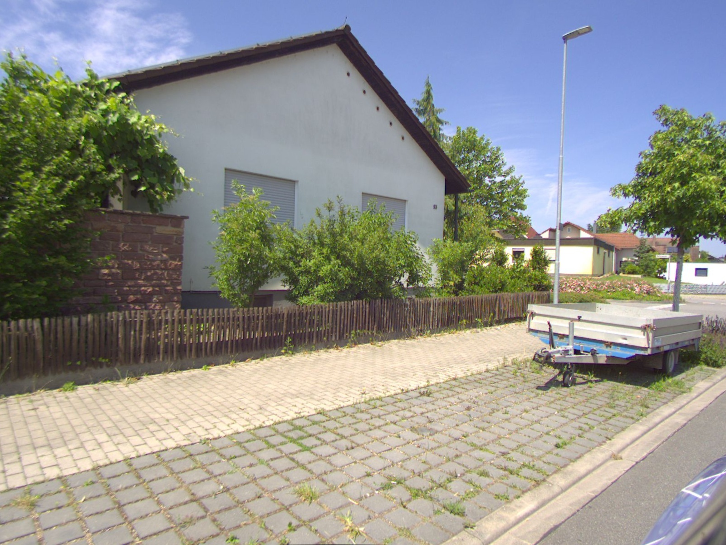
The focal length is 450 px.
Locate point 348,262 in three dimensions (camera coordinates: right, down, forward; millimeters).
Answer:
(-268, -163, 7884)

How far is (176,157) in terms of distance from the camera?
7670 millimetres

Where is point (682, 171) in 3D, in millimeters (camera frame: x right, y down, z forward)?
(5533, -1688, 8189)

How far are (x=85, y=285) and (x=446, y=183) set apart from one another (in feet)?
35.7

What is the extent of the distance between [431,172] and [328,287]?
24.5 ft

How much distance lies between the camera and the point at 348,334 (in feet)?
25.4

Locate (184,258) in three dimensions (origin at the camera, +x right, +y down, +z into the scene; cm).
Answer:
(-349, -26, 857)

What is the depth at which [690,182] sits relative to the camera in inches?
323

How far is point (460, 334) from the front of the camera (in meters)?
9.35

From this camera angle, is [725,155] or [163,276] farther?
[725,155]

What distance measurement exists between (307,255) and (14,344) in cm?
492

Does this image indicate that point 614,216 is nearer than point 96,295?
No

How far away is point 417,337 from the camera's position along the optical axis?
29.0 feet

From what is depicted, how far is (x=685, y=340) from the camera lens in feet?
22.6

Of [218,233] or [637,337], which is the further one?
[218,233]

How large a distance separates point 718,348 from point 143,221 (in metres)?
9.73

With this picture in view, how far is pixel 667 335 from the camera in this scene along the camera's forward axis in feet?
20.0

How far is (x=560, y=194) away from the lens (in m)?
13.5

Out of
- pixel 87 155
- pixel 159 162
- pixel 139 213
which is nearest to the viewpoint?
pixel 87 155

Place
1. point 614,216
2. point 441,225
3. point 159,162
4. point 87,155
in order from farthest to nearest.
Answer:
point 441,225 → point 614,216 → point 159,162 → point 87,155

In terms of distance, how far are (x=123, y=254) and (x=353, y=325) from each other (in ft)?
12.7

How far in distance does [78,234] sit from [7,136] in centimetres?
179

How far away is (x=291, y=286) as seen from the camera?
847cm
